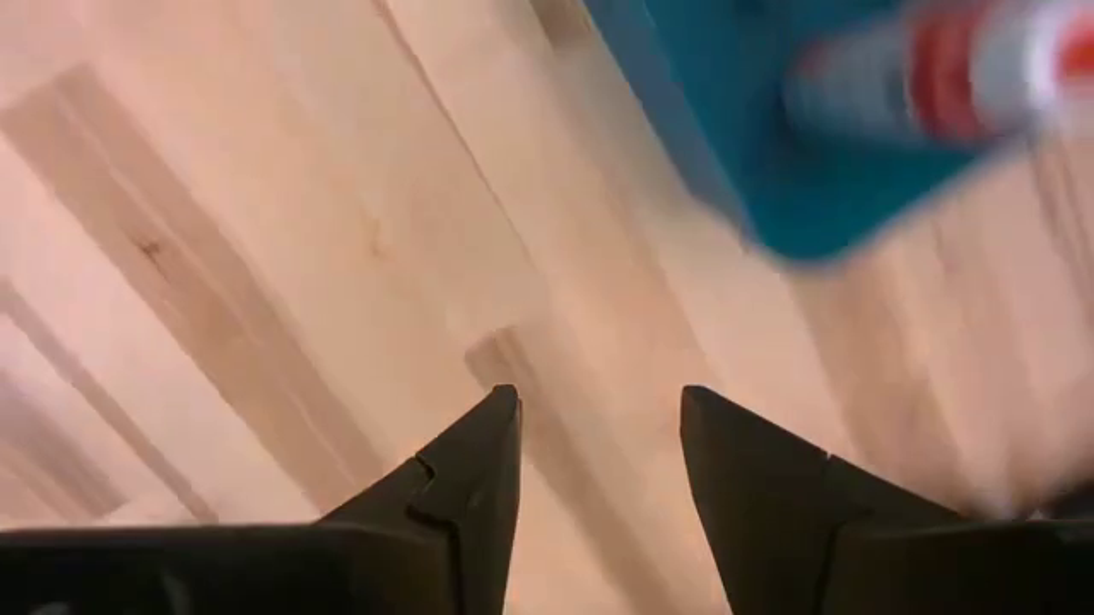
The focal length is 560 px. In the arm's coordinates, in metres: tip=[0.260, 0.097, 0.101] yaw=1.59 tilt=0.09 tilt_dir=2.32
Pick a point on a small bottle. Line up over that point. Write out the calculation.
Small bottle: at (951, 74)
Going straight down, the gripper lands at: (556, 272)
Gap right in the image: about 0.091 m
Gap up in the image: about 0.065 m
Image right, in the arm's axes = (cos(yaw), sin(yaw)) = (cos(1.59), sin(1.59)) = (-0.019, 1.000)
Image up, in the arm's axes = (-sin(yaw), cos(yaw)) = (-1.000, -0.019)
Move = gap right * image right + gap up * image up = 0.091 * (-0.019, 1.000) + 0.065 * (-1.000, -0.019) = (-0.067, 0.090) m
Goal = tip + move = (0.260, 0.097) + (-0.067, 0.090) = (0.193, 0.187) m
Distance to move = sqrt((-0.067)^2 + 0.090^2) = 0.112 m
Already lined up (within 0.02 m)? 0.112 >= 0.02, so no
